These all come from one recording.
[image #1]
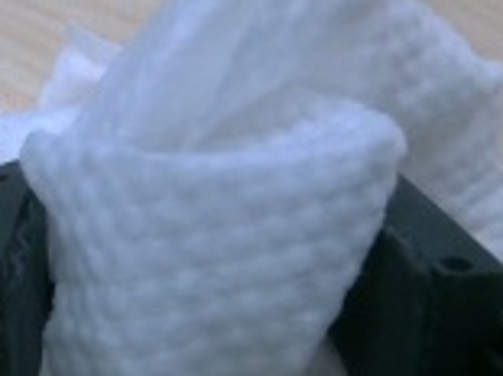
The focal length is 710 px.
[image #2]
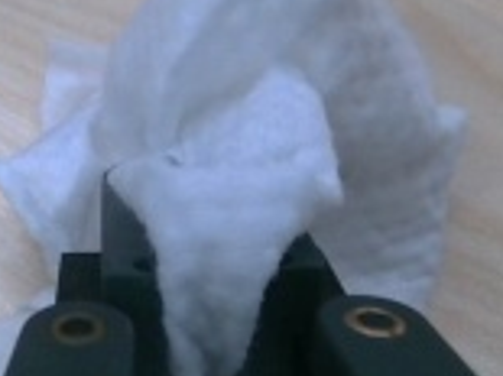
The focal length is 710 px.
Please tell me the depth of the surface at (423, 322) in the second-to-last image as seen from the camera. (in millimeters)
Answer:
70 mm
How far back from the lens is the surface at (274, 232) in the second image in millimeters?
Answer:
75 mm
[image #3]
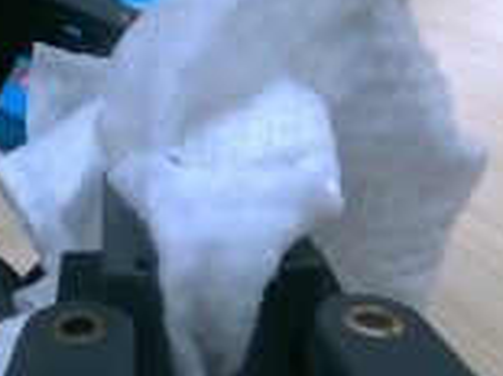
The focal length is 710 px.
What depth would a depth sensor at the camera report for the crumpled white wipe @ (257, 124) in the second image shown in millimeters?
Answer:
78 mm
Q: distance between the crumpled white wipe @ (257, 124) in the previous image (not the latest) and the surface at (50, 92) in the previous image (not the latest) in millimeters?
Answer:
65 mm
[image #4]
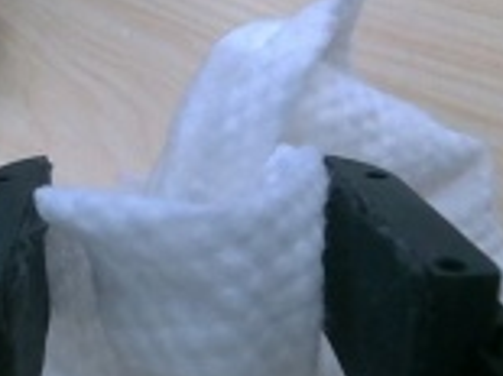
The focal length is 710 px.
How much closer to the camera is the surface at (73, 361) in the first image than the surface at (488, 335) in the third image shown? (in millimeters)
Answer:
211 mm
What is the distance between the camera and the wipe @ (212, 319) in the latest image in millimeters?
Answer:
90 mm
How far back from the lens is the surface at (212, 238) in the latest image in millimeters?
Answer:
89 mm
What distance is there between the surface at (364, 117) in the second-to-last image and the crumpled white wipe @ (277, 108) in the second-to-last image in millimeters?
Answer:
11 mm
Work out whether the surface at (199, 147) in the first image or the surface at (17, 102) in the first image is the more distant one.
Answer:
the surface at (17, 102) in the first image
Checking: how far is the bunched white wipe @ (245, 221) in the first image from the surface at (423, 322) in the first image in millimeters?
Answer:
19 mm
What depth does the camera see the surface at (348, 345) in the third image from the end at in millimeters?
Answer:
68 mm
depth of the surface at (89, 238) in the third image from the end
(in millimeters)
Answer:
98 mm
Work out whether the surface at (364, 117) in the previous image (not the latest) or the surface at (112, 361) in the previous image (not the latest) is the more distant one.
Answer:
the surface at (364, 117) in the previous image (not the latest)
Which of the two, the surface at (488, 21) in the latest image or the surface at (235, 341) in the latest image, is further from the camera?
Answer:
the surface at (488, 21) in the latest image
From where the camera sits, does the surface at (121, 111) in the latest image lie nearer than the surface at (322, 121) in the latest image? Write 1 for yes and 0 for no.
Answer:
0
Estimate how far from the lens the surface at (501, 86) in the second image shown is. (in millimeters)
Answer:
140 mm
